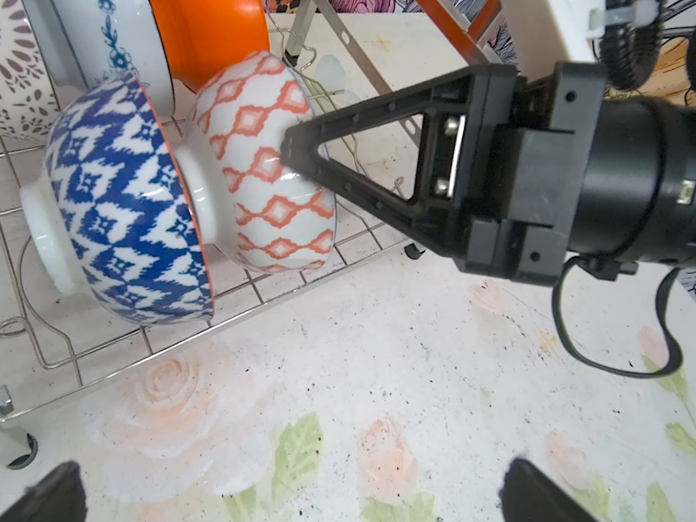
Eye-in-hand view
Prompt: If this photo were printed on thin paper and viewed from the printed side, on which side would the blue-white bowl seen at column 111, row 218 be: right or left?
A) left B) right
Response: A)

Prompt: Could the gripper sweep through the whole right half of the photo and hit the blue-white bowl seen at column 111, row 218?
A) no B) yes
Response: A)

